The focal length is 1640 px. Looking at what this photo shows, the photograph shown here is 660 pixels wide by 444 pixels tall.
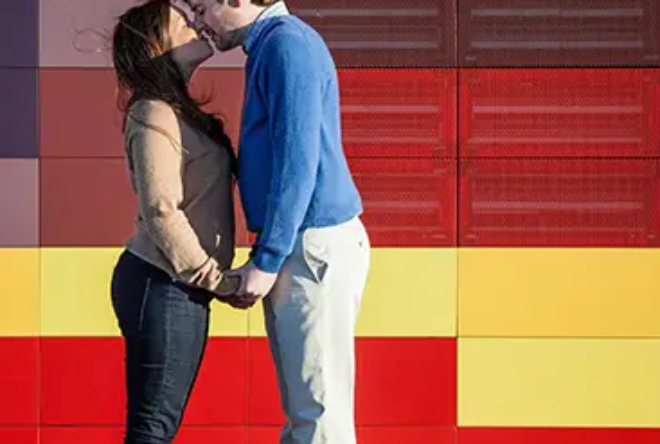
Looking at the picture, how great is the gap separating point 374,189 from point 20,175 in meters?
0.95

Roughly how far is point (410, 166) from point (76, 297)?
971 mm

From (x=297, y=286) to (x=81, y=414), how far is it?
1.41m

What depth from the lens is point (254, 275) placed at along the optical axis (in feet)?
10.5

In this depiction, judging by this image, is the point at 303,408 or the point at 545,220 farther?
the point at 545,220

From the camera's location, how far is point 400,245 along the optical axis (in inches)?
174

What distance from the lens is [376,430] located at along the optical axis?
4.45m

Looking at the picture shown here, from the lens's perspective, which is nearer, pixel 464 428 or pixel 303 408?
pixel 303 408

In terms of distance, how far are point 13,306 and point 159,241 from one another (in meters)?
1.33

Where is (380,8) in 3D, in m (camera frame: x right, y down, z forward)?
(0.14, -0.58, 4.43)

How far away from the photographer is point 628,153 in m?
4.41

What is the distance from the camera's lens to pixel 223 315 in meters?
4.46

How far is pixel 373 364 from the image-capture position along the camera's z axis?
4442mm

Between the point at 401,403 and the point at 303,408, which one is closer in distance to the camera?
the point at 303,408

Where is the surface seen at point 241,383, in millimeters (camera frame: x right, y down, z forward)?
(-240, 441, 4452)

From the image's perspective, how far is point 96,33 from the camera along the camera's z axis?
174 inches

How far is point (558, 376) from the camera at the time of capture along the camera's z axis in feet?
14.5

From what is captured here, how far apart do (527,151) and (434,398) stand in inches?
28.1

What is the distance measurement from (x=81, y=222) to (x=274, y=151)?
138 centimetres

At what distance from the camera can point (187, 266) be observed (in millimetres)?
3221

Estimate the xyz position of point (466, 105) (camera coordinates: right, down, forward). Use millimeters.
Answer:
(369, -315, 4427)
